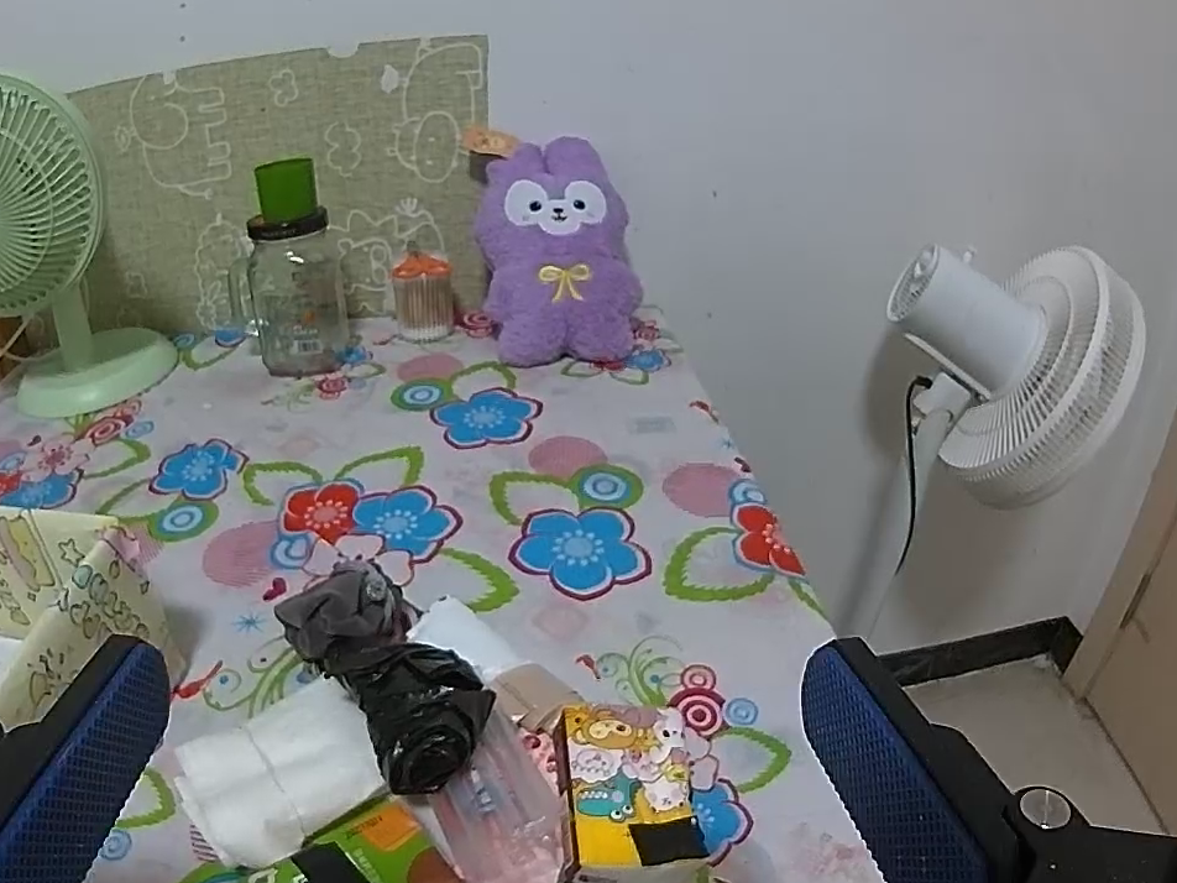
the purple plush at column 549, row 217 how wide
Approx. 12.2 centimeters.
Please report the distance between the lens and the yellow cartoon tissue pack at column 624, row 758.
Approx. 26.8 centimeters.
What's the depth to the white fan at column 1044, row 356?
Approx. 58.5 centimeters.
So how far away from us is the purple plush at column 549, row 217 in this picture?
Approx. 64.8 centimeters.
